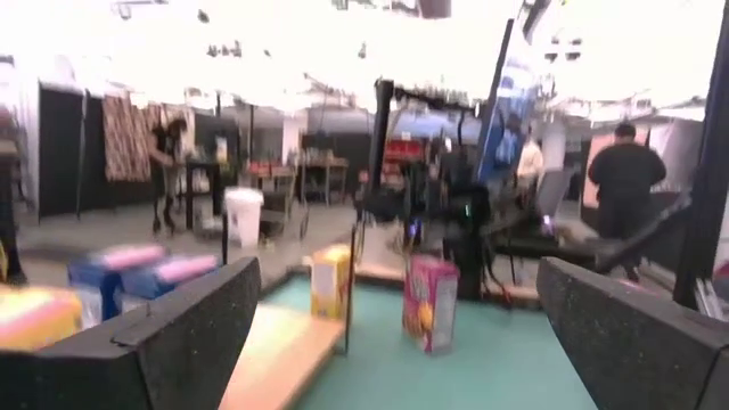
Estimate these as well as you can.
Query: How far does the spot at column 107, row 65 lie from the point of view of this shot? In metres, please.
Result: 4.09
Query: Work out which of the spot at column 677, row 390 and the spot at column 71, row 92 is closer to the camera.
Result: spot at column 677, row 390
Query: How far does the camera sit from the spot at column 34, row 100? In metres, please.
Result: 3.44
